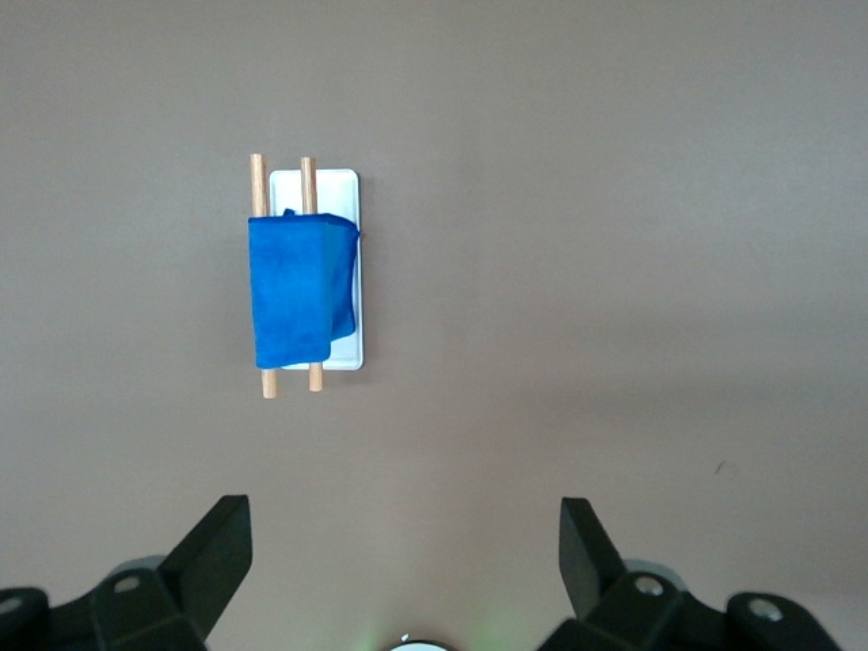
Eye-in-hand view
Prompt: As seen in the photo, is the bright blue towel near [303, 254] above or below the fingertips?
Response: The bright blue towel near [303, 254] appears above the fingertips in the photo.

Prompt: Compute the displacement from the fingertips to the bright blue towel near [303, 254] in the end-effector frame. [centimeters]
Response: The fingertips need to go 12.5 cm to the left, 10.7 cm up and 37.1 cm forward.

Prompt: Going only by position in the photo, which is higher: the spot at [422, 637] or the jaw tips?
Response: In the photo, the jaw tips appear higher than the spot at [422, 637].

